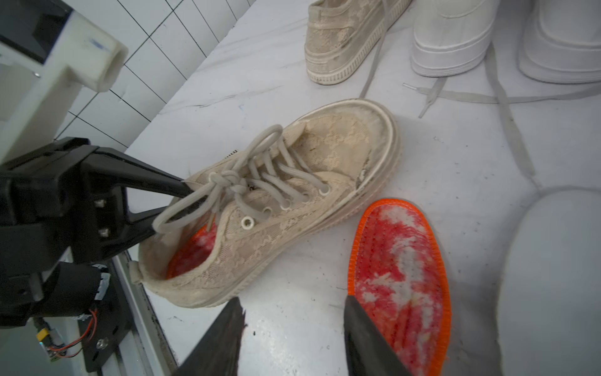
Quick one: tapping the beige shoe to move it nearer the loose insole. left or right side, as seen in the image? left
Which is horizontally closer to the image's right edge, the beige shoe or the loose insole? the loose insole
